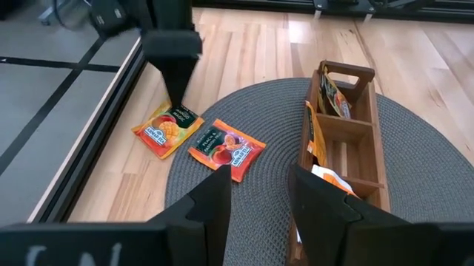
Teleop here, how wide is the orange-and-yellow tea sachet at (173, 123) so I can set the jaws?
7.2 cm
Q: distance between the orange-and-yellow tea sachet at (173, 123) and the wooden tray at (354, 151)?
23.3 cm
